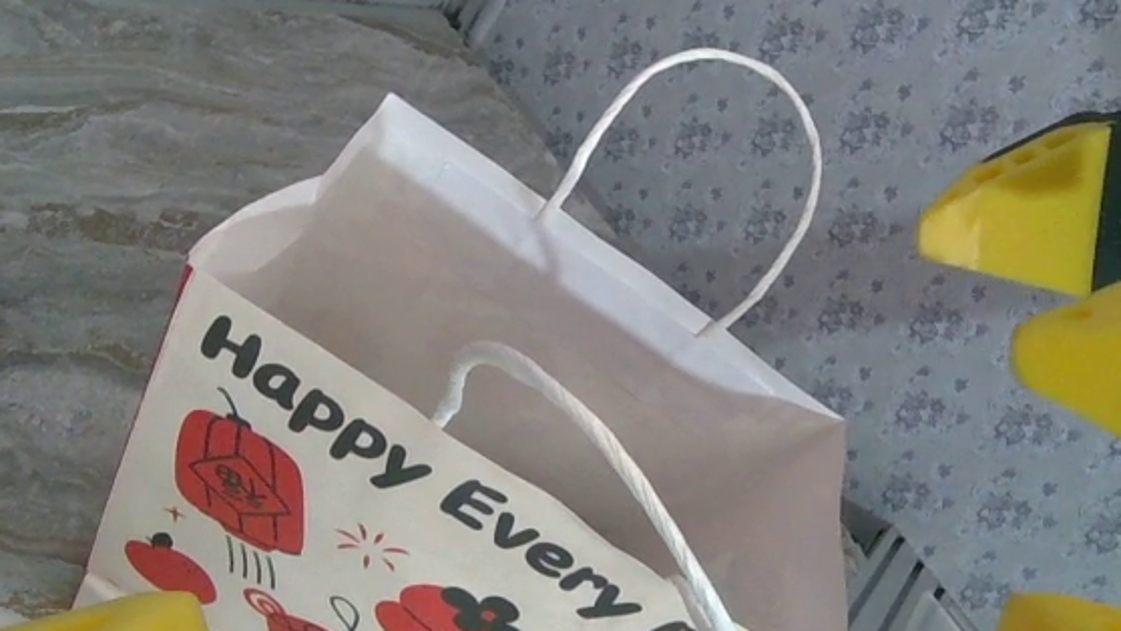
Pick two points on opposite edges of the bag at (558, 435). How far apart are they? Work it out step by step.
Real size: about 25.3 cm
Edges: (118, 473), (831, 412)
Apparent size = sqrt((831 - 118)^2 + (473 - 412)^2) = 716 px
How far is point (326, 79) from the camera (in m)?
0.684
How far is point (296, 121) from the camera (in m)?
0.631
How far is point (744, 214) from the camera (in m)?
0.796
